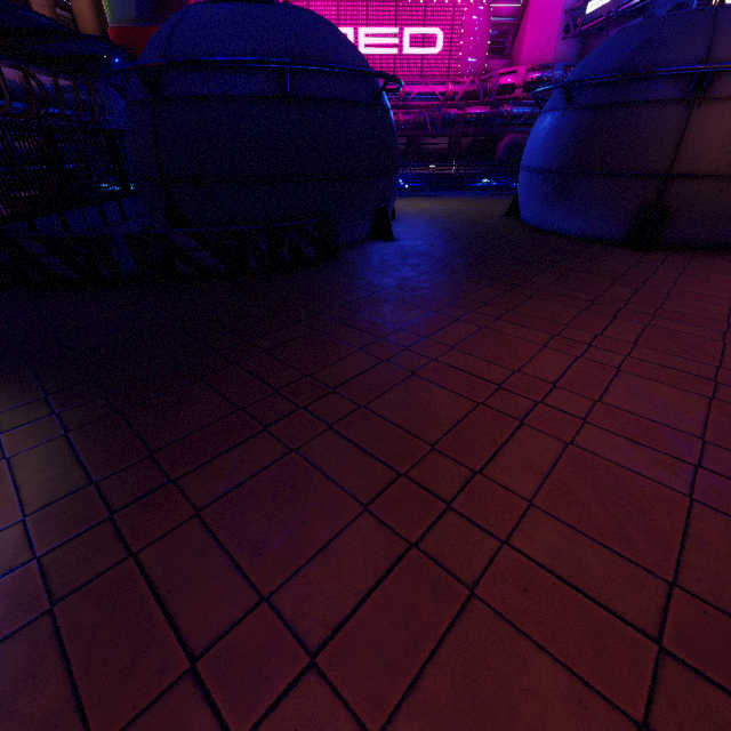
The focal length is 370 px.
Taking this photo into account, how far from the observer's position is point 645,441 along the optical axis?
335cm

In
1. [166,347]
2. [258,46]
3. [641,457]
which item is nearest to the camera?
[641,457]

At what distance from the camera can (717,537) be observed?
99.4 inches

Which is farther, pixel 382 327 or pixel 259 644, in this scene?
pixel 382 327

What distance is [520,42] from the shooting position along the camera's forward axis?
3662 cm

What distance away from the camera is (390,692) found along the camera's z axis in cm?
181

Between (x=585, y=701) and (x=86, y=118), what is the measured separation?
30847 millimetres

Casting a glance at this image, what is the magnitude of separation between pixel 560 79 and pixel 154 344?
132 ft

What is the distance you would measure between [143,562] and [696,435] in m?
4.69

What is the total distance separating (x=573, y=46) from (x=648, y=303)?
42.7m

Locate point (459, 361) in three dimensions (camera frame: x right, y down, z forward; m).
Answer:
(1.19, -0.05, 4.60)

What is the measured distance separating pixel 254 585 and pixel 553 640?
1.74m

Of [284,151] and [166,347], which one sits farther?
[284,151]

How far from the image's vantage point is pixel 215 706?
177 centimetres

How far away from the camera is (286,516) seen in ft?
8.79

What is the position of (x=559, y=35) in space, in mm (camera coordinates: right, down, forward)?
(17910, -30484, 33812)

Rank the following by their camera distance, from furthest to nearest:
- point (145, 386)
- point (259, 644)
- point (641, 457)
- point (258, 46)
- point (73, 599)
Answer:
point (258, 46) → point (145, 386) → point (641, 457) → point (73, 599) → point (259, 644)

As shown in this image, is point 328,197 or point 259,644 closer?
point 259,644

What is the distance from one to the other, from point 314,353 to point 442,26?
47078mm

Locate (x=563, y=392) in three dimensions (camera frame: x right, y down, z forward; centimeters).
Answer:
(218, 29, 402)

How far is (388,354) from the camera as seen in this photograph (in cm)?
476

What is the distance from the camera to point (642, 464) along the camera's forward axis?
311 cm

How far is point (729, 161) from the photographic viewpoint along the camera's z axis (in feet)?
27.1
